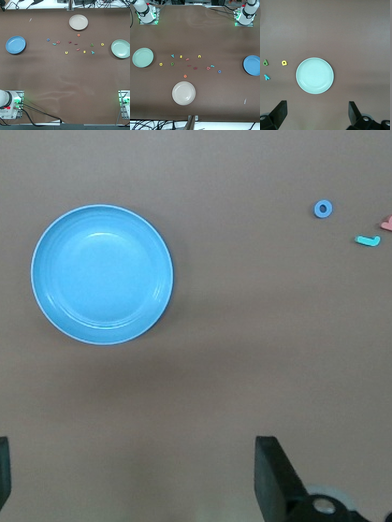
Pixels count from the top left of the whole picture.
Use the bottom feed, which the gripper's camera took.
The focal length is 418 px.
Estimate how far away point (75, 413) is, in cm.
64.1
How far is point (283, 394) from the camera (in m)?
0.639
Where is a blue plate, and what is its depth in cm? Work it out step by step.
Position in the image: (102, 275)
Endpoints: (38, 242), (166, 306)
Span in pixels = sqrt((166 - 38)^2 + (306 - 242)^2) = 143 px
Real span ≈ 19.9 cm
Depth = focal length * real span / span in pixels = 418 * 19.9 / 143 = 58.2 cm
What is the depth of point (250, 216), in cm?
59.0
